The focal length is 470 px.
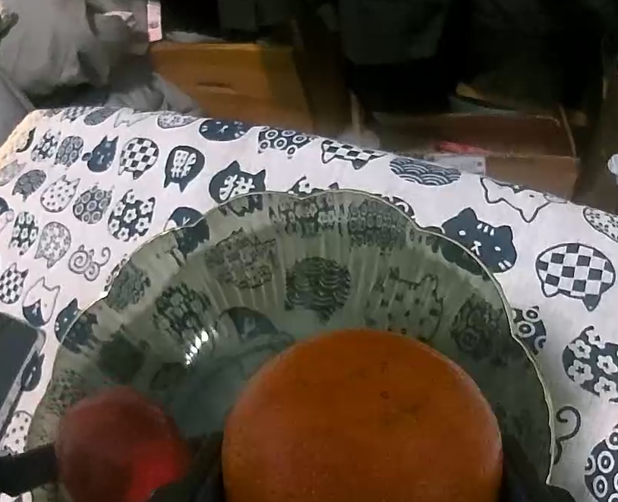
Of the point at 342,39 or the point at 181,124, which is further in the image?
the point at 342,39

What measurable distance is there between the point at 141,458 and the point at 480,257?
0.581 ft

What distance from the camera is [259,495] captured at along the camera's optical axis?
8.5 cm

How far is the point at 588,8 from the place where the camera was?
13.90 inches

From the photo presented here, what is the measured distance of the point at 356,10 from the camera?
40.1 centimetres

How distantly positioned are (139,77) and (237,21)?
36.6 cm

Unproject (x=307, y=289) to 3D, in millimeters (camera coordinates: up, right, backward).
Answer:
(-21, -1, -254)

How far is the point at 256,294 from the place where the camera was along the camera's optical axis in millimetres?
264

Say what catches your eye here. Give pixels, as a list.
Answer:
- glass plate (382,258)

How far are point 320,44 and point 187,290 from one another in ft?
1.788

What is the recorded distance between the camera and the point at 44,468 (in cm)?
18.0

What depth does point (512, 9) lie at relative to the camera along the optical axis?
41.8 centimetres

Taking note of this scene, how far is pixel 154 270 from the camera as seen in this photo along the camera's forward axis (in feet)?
0.906

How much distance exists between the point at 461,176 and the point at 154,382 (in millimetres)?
208

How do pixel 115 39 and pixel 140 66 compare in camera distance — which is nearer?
pixel 115 39

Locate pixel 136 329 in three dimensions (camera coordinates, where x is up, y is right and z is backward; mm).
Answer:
(-45, -108, -274)

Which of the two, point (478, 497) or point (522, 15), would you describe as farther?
point (522, 15)

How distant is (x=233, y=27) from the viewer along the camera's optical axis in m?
0.527
